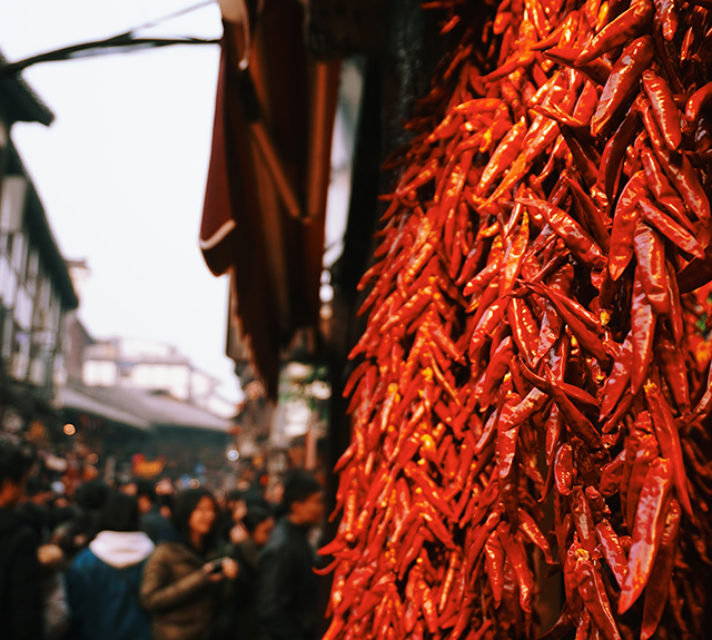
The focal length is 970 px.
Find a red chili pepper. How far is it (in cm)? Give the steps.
Position in the image: (646, 530)
Edge pixels: (624, 612), (663, 458)
Span in the image = √((663 − 624)² + (612 − 458)²) = 159 px
Actual span ≈ 8.5 cm
Distance from the camera = focal length × actual span ÷ span in the image = 970 × 8.5 ÷ 159 = 51.9 cm
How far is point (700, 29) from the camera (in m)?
0.54
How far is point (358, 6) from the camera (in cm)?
75.6
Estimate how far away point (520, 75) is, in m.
0.60
